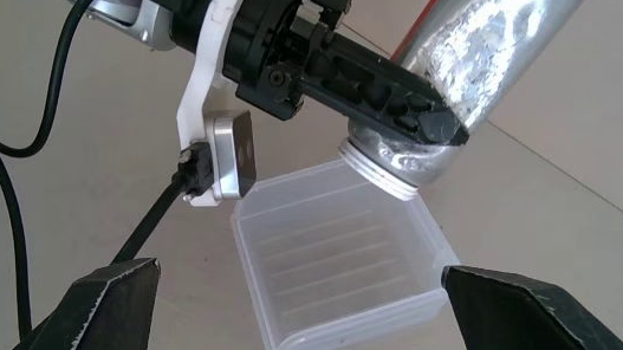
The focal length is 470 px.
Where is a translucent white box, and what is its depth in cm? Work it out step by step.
Location: (345, 260)
Edge pixels: (247, 280), (437, 226)
Span in the image = sqrt((437 - 247)^2 + (280 - 226)^2) = 198 px
Real span ≈ 12.6 cm
Depth = focal length * real span / span in the image = 470 * 12.6 / 198 = 29.9 cm
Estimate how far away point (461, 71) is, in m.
0.19
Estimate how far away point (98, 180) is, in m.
0.36
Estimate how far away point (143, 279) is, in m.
0.09
